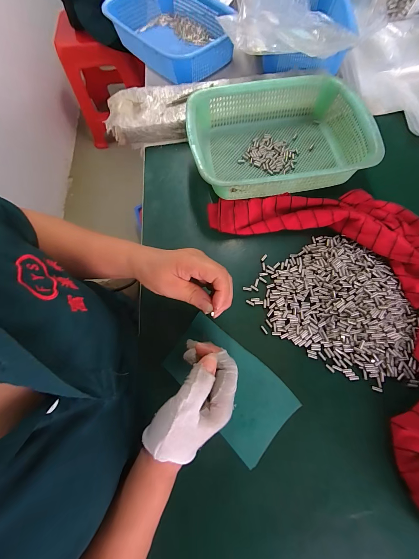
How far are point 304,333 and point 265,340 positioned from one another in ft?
0.187

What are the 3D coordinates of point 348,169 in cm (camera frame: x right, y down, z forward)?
(20.8, -16.6, 35.8)

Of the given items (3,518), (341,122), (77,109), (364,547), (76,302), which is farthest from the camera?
(77,109)

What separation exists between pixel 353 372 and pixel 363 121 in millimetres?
406

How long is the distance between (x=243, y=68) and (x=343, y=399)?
72.0 cm

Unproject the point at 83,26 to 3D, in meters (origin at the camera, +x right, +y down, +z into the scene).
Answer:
(-0.507, -1.035, 1.009)

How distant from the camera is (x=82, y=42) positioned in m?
1.070

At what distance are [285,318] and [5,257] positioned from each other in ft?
1.077

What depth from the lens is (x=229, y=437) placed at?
13.09 inches

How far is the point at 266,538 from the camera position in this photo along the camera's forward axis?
30.0cm

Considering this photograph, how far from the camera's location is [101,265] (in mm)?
344

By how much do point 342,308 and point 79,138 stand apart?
5.499ft

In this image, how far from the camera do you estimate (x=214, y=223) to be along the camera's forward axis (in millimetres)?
431

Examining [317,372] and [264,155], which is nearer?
[317,372]

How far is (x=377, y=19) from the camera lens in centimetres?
56.1

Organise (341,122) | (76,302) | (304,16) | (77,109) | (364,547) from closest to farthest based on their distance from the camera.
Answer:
1. (76,302)
2. (364,547)
3. (341,122)
4. (304,16)
5. (77,109)

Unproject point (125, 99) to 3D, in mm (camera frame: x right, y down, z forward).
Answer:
(-161, -354, 488)

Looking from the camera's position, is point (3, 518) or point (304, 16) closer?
point (3, 518)

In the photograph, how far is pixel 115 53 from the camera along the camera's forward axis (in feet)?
3.511

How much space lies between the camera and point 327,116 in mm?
465

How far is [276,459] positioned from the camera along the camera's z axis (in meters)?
0.323

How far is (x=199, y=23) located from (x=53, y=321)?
2.480 ft

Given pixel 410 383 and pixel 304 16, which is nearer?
pixel 410 383
